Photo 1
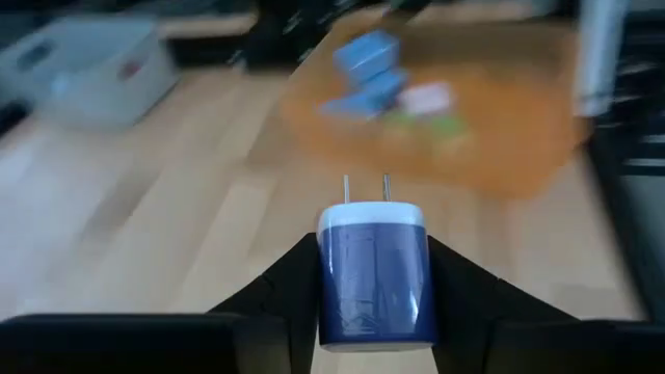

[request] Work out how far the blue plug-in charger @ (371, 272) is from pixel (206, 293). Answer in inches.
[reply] 9.0 inches
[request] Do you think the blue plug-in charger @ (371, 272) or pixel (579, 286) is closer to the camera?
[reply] the blue plug-in charger @ (371, 272)
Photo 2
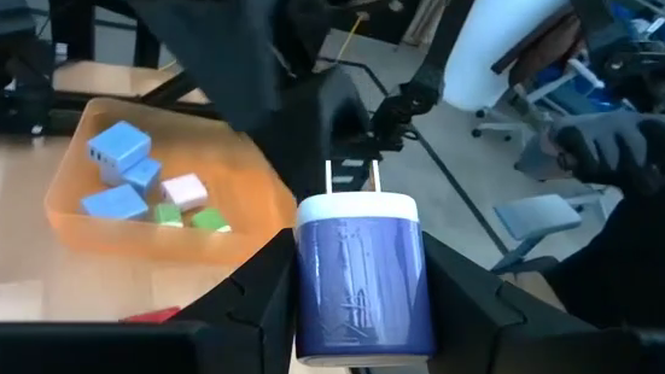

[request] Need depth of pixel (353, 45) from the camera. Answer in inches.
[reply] 135.2 inches
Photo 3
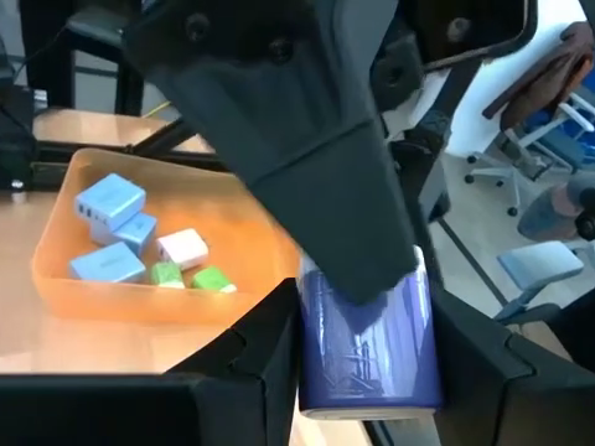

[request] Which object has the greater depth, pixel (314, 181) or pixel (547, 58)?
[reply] pixel (547, 58)
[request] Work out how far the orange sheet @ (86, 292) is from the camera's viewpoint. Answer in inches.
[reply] 14.1 inches
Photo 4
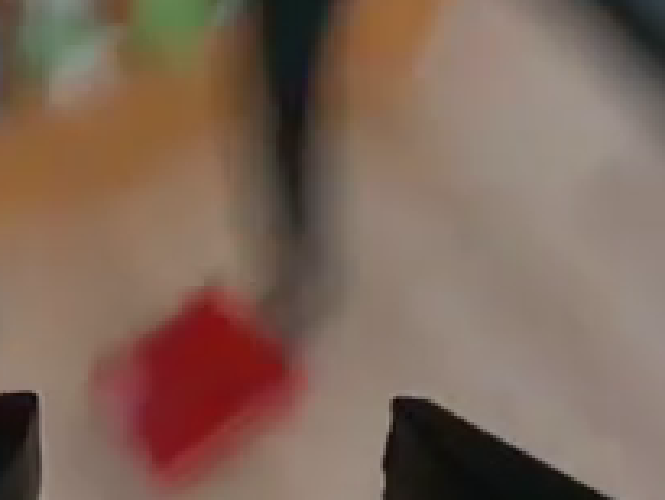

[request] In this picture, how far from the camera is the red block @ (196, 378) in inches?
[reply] 12.9 inches
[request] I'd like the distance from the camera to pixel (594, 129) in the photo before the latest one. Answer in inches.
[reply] 107.5 inches
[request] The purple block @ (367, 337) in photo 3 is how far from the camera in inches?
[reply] 3.0 inches
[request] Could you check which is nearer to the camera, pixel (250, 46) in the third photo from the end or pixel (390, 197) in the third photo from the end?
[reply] pixel (390, 197) in the third photo from the end
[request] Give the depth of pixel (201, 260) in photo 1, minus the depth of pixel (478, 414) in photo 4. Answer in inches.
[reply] -2.5 inches
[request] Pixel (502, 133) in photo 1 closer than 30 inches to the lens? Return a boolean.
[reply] true
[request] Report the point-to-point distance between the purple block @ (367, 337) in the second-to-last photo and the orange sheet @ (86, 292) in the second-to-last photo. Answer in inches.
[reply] 13.6 inches
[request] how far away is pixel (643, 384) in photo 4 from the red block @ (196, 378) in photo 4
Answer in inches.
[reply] 5.6 inches
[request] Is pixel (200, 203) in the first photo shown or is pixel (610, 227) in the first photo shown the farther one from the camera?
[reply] pixel (200, 203) in the first photo shown
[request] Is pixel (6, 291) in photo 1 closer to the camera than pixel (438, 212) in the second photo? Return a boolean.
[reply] true
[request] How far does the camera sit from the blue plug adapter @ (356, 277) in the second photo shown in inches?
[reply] 3.2 inches
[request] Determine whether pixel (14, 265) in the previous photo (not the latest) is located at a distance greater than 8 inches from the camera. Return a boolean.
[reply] true
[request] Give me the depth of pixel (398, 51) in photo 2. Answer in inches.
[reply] 148.0 inches
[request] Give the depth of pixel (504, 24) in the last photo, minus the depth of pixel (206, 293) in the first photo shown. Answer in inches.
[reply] 5.5 inches
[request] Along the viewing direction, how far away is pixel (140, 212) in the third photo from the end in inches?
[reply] 16.7 inches
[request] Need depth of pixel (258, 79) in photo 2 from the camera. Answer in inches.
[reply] 4.7 inches
